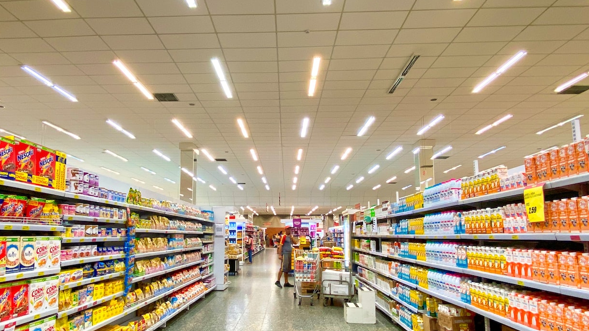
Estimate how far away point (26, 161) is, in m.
2.604
